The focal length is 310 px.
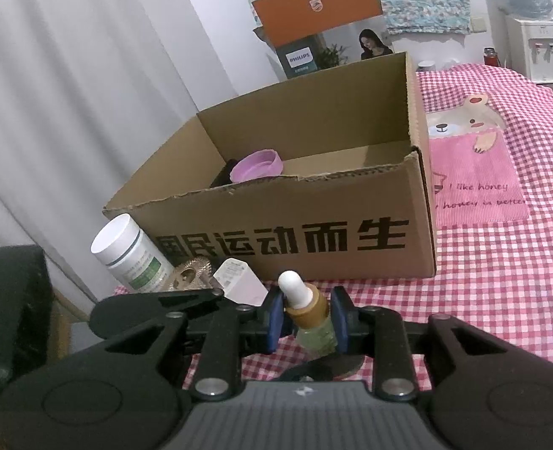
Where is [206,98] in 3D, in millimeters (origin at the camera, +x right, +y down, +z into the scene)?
(-384, -674, 1581)

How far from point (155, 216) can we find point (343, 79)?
0.265 meters

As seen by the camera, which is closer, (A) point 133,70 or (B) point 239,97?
(B) point 239,97

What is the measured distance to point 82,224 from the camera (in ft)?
3.669

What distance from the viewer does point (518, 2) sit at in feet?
3.043

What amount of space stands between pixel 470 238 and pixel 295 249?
15.1cm

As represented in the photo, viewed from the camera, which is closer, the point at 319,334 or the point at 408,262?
the point at 319,334

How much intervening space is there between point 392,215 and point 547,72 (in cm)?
174.6

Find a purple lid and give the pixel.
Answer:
(257, 165)

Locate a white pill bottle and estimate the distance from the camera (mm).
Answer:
[131, 253], 272 mm

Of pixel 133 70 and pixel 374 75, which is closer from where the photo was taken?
pixel 374 75

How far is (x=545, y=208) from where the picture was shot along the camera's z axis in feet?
0.704

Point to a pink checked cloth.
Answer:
[533, 279]

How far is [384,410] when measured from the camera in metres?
0.050

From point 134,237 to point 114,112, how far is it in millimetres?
1225

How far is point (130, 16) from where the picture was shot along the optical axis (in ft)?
3.947

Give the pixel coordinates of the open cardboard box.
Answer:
(300, 232)

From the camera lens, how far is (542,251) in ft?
0.622

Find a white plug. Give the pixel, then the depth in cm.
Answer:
(237, 283), 24.9 cm

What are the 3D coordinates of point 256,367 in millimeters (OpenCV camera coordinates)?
(-18, 113, 236)

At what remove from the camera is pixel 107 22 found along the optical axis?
1.107m

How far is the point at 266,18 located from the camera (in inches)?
41.02
